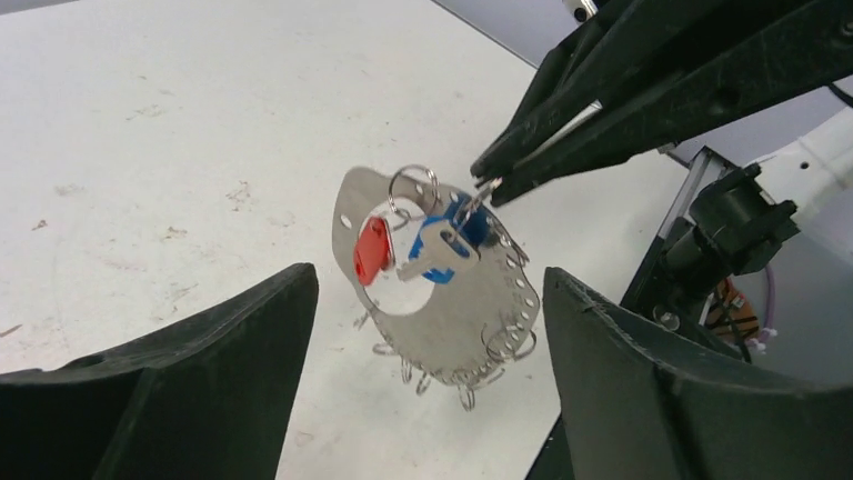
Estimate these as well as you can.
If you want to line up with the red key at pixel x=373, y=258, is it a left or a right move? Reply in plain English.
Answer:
The red key at pixel x=373, y=258 lies to the gripper's left.
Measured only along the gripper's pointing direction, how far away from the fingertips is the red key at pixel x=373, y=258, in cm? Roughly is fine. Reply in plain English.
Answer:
Along the gripper's pointing direction, the red key at pixel x=373, y=258 lies ahead of the fingertips by 3 cm.
